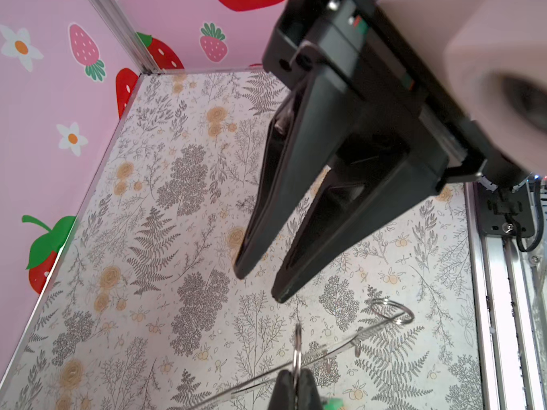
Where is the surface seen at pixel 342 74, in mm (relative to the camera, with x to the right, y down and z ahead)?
(24, -42, 95)

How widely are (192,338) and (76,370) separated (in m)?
0.198

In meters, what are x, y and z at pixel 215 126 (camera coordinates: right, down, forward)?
(-0.121, -0.154, 0.604)

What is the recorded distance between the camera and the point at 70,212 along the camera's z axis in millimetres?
597

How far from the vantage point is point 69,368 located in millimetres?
444

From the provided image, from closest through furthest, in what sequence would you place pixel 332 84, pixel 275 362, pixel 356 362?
1. pixel 332 84
2. pixel 356 362
3. pixel 275 362

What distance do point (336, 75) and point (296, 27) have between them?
1.21 inches

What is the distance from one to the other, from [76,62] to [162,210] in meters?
0.349

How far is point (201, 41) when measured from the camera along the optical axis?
69.7 cm

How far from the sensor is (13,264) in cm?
50.5

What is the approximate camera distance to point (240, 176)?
0.532 m

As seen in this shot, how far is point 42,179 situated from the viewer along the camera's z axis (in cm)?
55.0

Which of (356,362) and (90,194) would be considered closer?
(356,362)

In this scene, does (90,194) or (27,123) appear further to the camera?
(90,194)

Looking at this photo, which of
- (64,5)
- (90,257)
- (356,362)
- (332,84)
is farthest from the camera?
(64,5)

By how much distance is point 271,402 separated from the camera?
0.239 feet

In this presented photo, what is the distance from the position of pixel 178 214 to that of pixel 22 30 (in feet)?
1.270

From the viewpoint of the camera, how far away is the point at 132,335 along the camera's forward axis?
1.453ft

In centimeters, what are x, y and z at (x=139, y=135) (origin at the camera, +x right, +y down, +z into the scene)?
(-29.4, -14.1, 64.6)

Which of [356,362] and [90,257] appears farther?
[90,257]

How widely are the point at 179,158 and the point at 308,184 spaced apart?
0.533m

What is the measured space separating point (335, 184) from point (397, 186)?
0.038 meters

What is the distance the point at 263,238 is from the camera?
109mm
